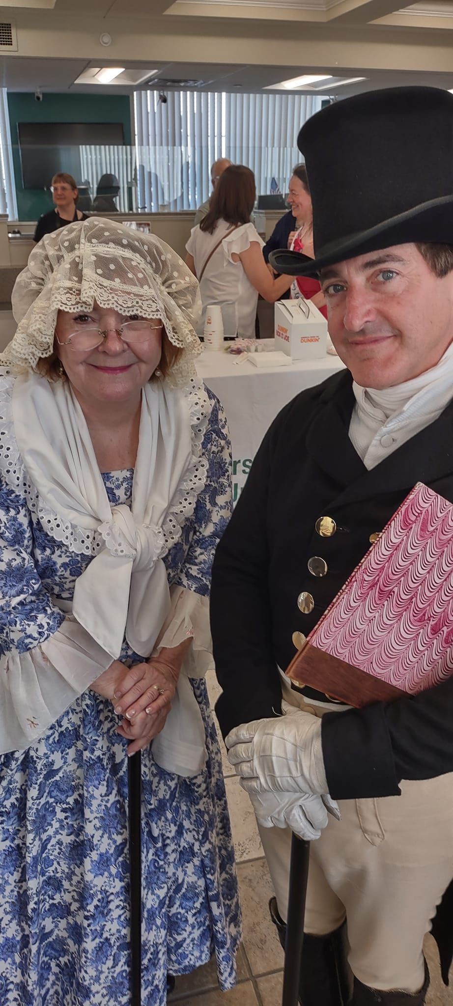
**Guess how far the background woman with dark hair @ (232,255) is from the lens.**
That's 487.8 centimeters.

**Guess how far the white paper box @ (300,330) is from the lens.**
That's 419.7 centimeters.

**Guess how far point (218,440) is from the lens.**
That's 265.3 centimeters.

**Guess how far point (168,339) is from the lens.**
That's 248.3 centimeters.

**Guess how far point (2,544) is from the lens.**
That's 244.8 centimeters.

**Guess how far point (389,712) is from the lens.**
That's 209.3 centimeters.

